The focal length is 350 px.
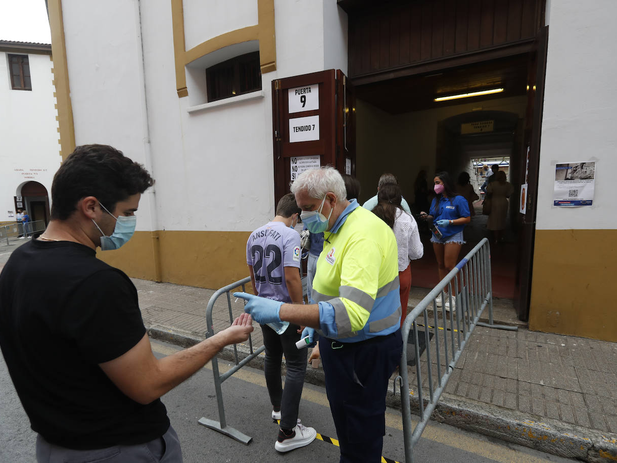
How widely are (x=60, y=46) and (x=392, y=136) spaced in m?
8.44

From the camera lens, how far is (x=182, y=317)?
5321mm

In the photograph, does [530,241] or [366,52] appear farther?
[366,52]

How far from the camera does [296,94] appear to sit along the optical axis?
5193 mm

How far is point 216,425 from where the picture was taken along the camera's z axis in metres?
2.98

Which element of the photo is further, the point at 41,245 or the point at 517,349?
the point at 517,349

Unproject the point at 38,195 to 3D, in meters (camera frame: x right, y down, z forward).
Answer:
(-15.66, -2.10, 20.58)

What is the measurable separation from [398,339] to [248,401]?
6.58ft

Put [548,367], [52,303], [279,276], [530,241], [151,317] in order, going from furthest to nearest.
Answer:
[151,317] > [530,241] > [548,367] > [279,276] > [52,303]

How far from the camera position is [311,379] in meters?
3.67

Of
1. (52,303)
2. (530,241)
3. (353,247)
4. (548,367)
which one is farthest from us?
(530,241)

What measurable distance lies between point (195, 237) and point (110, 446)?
5730 millimetres

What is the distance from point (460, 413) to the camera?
2842 millimetres

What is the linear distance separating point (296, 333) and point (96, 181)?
1.81 meters

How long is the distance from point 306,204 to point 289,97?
3831mm

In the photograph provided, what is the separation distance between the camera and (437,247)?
4.98 metres

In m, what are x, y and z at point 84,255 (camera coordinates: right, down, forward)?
(-0.78, 0.08, 1.23)

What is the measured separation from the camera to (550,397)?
294 centimetres

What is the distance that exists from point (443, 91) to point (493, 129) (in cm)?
460

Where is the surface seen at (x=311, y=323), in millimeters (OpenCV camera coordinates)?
(15, 420, 1606)

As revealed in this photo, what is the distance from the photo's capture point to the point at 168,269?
7.28m

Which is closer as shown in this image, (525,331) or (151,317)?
(525,331)

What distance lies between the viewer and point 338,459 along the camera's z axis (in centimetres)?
257
